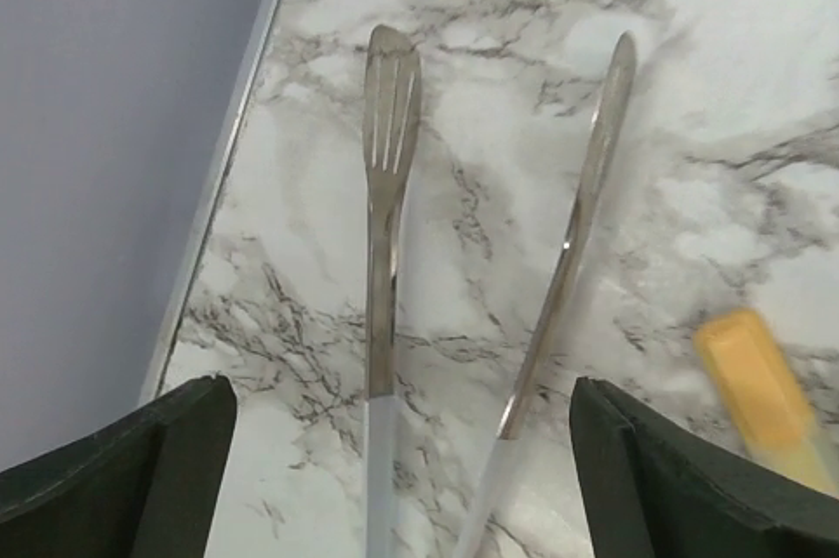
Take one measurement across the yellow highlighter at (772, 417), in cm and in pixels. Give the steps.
Actual size ≈ 2.3 cm
Edges: (742, 435), (806, 399)
Size in pixels = sqrt((806 - 742)^2 + (435 - 399)^2) = 73 px
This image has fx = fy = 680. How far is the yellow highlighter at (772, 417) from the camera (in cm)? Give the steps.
Depth = focal length * actual size / size in pixels = 680 * 2.3 / 73 = 21.4 cm
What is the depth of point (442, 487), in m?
0.284
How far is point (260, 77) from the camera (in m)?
0.328
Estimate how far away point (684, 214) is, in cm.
24.6
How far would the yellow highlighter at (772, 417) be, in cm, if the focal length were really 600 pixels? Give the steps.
Depth = focal length * actual size / size in pixels = 600 * 2.3 / 73 = 18.9 cm
